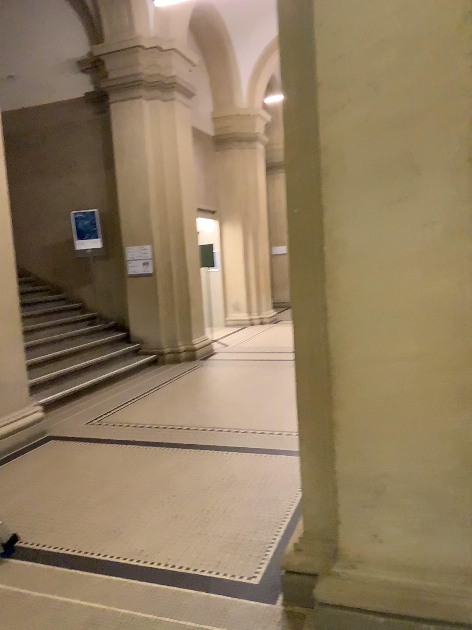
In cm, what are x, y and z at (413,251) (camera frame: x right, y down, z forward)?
(63, -22, 187)

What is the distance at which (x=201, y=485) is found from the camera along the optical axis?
11.6 feet

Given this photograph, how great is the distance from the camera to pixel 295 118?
2180 mm

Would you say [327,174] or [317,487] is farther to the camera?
[317,487]

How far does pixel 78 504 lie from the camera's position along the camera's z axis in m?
3.36

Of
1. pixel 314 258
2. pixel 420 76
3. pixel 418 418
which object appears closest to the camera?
pixel 420 76

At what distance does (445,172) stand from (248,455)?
2805 mm

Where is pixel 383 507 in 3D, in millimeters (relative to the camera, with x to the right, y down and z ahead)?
(566, 748, 2020)

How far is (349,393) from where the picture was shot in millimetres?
2004

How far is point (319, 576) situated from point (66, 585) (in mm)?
1220

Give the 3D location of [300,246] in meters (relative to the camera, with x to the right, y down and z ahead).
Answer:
(0.26, -0.28, 2.20)

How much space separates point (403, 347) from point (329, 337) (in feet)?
0.94

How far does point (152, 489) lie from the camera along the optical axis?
3.51 m

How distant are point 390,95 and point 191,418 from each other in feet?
12.2

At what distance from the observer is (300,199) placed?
86.1 inches

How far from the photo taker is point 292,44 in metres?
2.10

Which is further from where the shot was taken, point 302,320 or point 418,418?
point 302,320

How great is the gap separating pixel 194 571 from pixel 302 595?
22.7 inches

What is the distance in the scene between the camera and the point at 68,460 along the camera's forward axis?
13.6 ft

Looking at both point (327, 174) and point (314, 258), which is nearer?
point (327, 174)

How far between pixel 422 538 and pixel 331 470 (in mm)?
440

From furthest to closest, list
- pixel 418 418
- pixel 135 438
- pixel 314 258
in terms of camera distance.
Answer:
pixel 135 438 → pixel 314 258 → pixel 418 418

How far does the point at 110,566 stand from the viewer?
2619 mm
